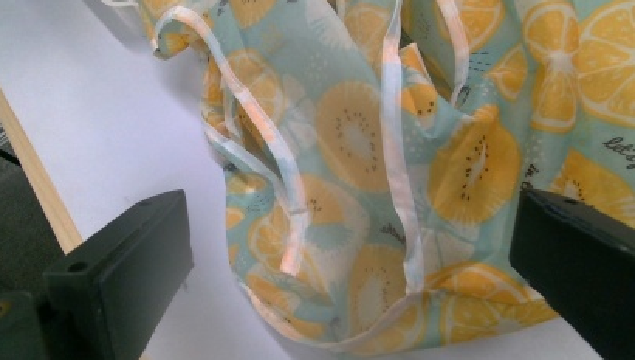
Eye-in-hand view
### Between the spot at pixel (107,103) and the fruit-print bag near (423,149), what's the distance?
approximately 26.1 cm

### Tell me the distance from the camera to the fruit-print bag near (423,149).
approximately 12.2 cm

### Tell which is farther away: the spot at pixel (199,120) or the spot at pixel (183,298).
the spot at pixel (199,120)

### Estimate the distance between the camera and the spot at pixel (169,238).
approximately 8.2 cm

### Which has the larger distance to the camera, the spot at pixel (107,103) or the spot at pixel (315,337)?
the spot at pixel (107,103)

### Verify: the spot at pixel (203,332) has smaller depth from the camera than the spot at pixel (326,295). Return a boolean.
false

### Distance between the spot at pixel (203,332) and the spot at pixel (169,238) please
approximately 13.2 cm

